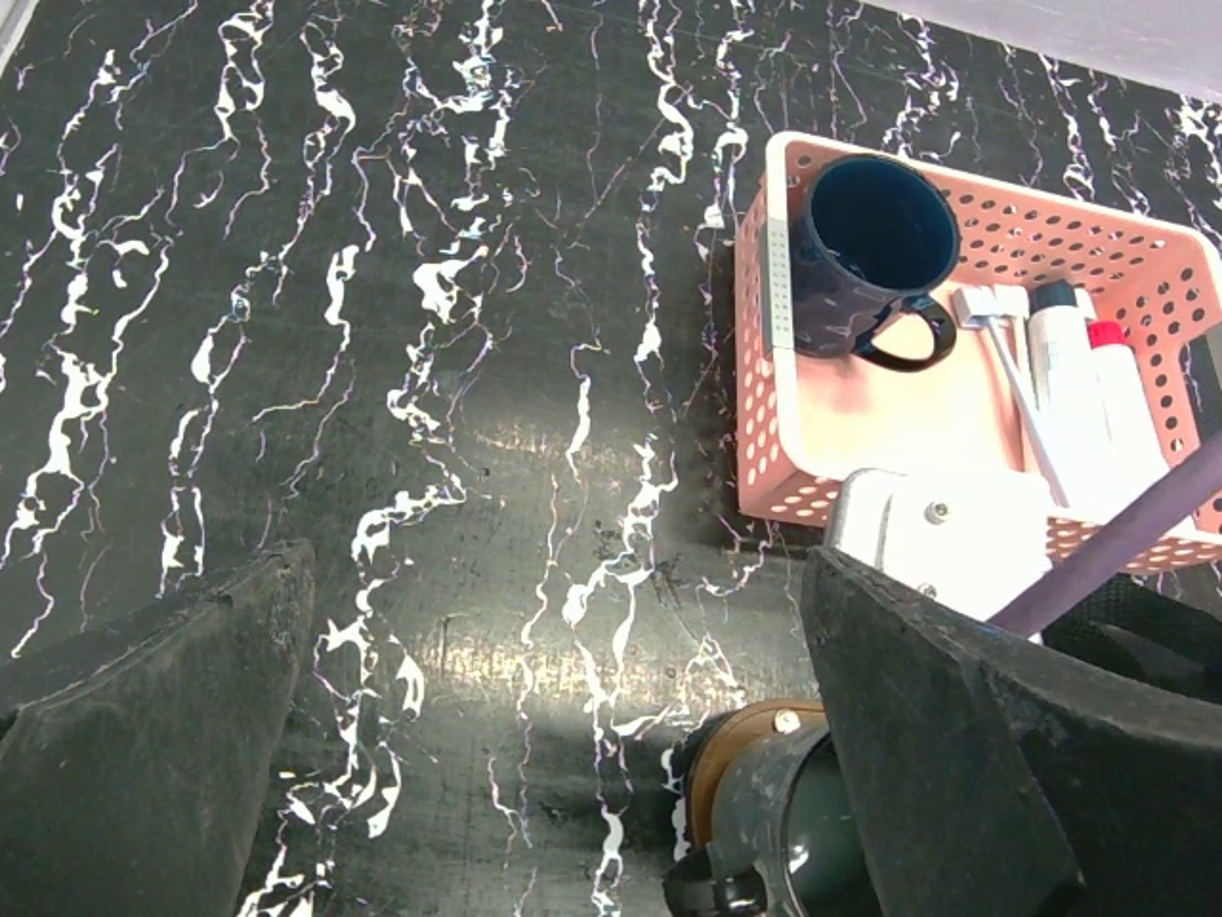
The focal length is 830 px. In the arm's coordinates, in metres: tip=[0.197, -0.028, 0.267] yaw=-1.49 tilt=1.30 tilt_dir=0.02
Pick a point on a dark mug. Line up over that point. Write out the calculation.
Dark mug: pixel (877, 228)
Going straight down, the gripper lands at: (435, 725)
Gap right in the image ≈ 0.238 m
Gap up in the image ≈ 0.283 m
Image right, in the arm's axes = (cos(yaw), sin(yaw)) = (cos(-1.49), sin(-1.49)) = (0.081, -0.997)
Image up, in the arm's axes = (-sin(yaw), cos(yaw)) = (0.997, 0.081)
Move = gap right · image right + gap up · image up = 0.238 · (0.081, -0.997) + 0.283 · (0.997, 0.081) = (0.301, -0.214) m
Goal = tip + move = (0.197, -0.028) + (0.301, -0.214) = (0.498, -0.242) m
Length of the move = √(0.301² + (-0.214)²) = 0.369 m
Lined up already (within 0.02 m)? 0.369 ≥ 0.02, so no
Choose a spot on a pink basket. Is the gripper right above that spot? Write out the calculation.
Pink basket: pixel (837, 415)
Going straight down, the gripper lands at: (435, 725)
Gap right in the image ≈ 0.224 m
Gap up in the image ≈ 0.181 m
Image right, in the arm's axes = (cos(yaw), sin(yaw)) = (cos(-1.49), sin(-1.49)) = (0.081, -0.997)
Image up, in the arm's axes = (-sin(yaw), cos(yaw)) = (0.997, 0.081)
Move = gap right · image right + gap up · image up = 0.224 · (0.081, -0.997) + 0.181 · (0.997, 0.081) = (0.199, -0.209) m
Goal = tip + move = (0.197, -0.028) + (0.199, -0.209) = (0.396, -0.237) m
Length of the move = √(0.199² + (-0.209)²) = 0.289 m
Lined up (within 0.02 m)? 0.289 ≥ 0.02, so no
